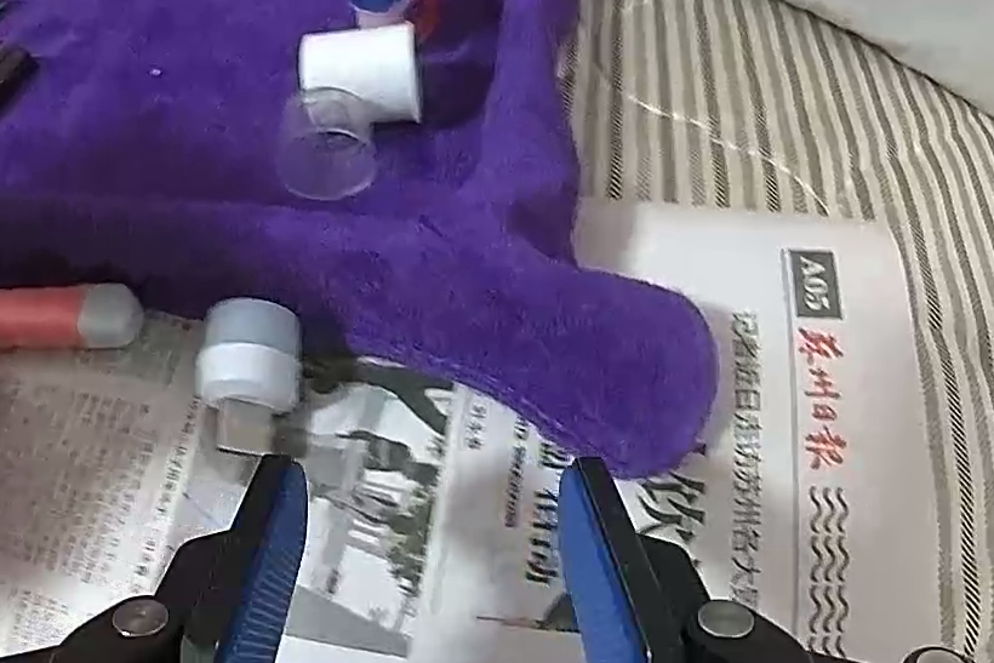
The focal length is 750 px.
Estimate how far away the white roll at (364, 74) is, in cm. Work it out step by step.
True size ≈ 3.3 cm
Opposite edges: (300, 81), (417, 70)
Apparent size = √((417 − 300)² + (81 − 70)²) = 118 px
Depth = focal length × true size / apparent size = 750 × 3.3 / 118 = 21.0 cm
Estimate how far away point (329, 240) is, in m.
0.15
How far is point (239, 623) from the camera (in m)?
0.08
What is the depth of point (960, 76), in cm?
21.0
